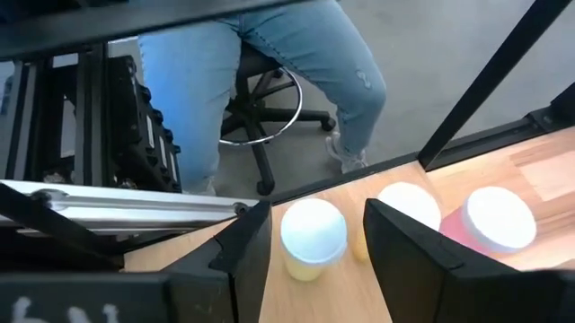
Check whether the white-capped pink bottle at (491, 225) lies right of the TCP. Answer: yes
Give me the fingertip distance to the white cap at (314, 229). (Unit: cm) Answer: 0.7
